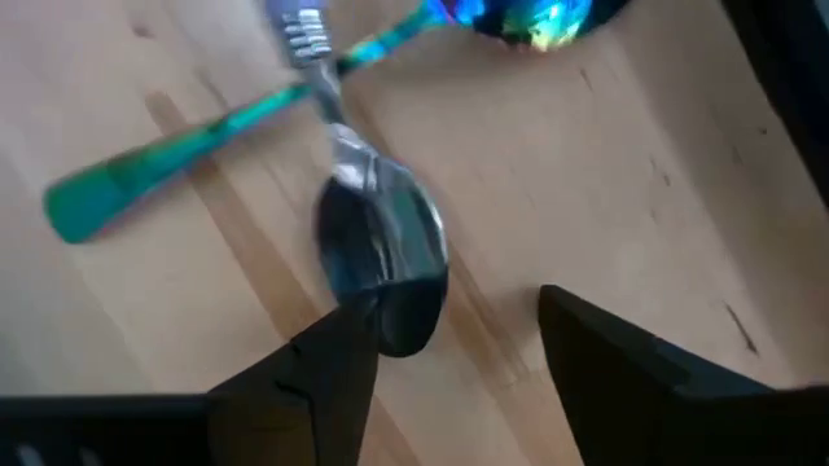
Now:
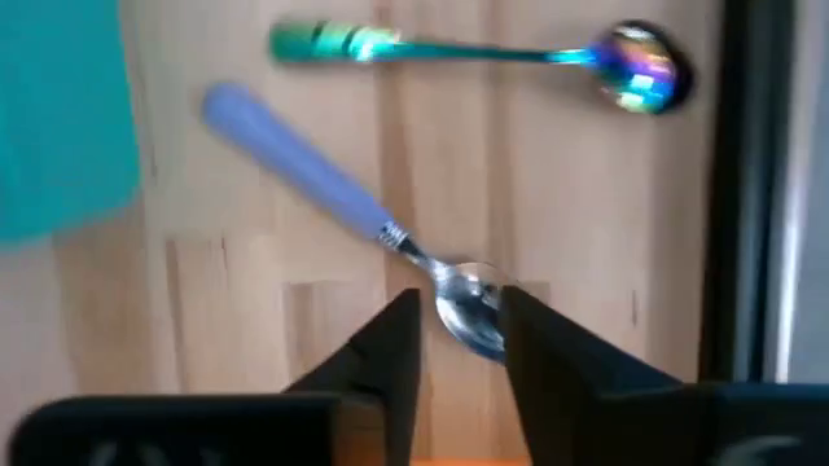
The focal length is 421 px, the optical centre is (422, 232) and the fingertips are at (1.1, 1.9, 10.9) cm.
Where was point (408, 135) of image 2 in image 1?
[270, 239]
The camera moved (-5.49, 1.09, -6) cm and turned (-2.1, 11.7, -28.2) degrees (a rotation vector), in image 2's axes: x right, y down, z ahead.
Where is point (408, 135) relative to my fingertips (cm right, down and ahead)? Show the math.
In image 1: (270, 239)
Lens distortion: small
Without the rotation = (270, 239) rotated by (2.1, -11.7, 28.2) degrees = (187, 122)
Disparity in x = 187 − 408 = -221 px
Pixels from centre = 187 − 422 = -235 px
Depth = (focal length × move right − pixels from centre × move ahead) ÷ disparity = (421 × (-5.49) − (-235) × (-6)) ÷ (-221) = (-2311.29 − 1410) ÷ (-221) = -3721.29 ÷ (-221) = 16.8 cm
Right of the camera = (x − centre x) × depth ÷ focal length = (408 − 422) × 16.8 ÷ 421 = -0.6 cm
Down from the camera = (y − centre y) × depth ÷ focal length = (135 − 232) × 16.8 ÷ 421 = -3.9 cm
From the fingertips = (right, down, depth) − fingertips = (-0.6, -3.9, 16.8) − (1.1, 1.9, 10.9) = (-1.7, -5.8, 5.9) cm
Between the fingers? no
